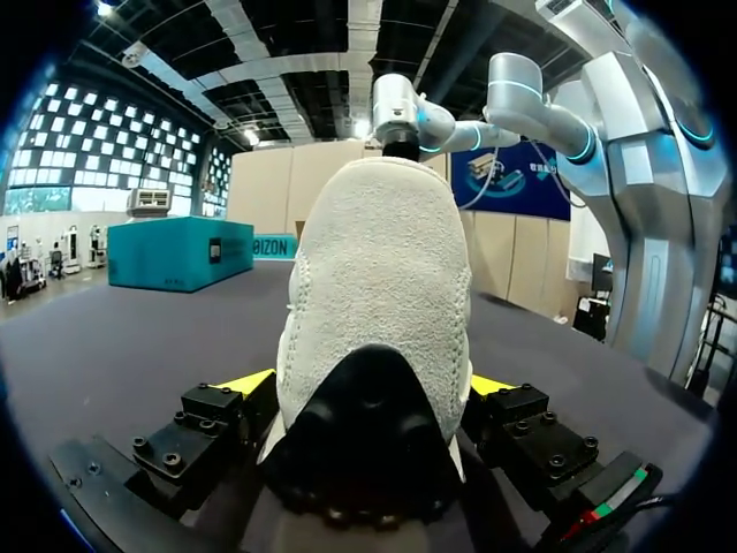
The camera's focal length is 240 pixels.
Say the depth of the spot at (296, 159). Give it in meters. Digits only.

2.254

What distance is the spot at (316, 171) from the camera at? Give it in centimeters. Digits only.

226.2

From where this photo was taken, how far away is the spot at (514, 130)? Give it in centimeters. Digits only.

37.0

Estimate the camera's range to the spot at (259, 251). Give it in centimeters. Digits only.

157.0

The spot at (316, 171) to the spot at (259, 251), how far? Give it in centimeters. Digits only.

117.2

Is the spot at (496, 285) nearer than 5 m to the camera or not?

yes

